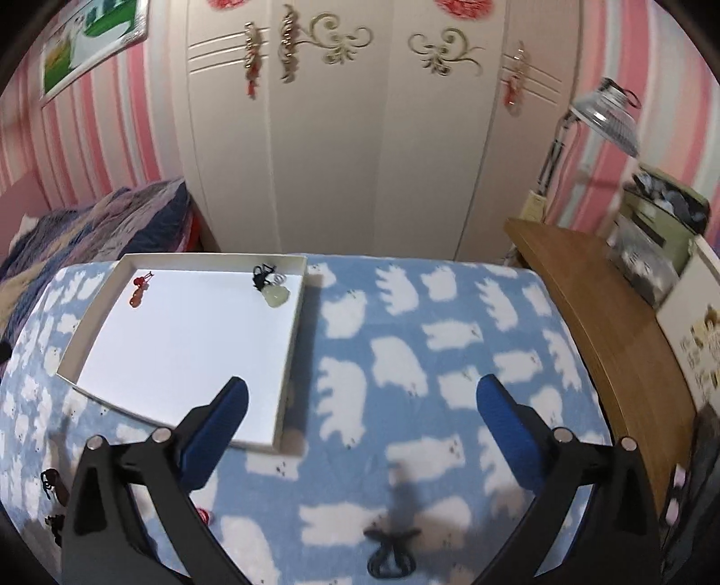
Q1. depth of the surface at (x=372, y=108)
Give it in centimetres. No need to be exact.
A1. 80 cm

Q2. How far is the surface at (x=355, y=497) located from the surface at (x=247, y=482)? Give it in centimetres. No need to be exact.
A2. 10 cm

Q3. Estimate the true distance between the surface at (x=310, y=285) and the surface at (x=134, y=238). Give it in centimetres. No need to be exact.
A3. 86 cm

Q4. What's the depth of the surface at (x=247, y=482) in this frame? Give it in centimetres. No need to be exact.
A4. 19 cm

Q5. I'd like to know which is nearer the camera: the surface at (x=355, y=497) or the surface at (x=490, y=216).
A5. the surface at (x=355, y=497)

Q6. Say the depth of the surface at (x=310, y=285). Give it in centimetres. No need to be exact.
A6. 36 cm

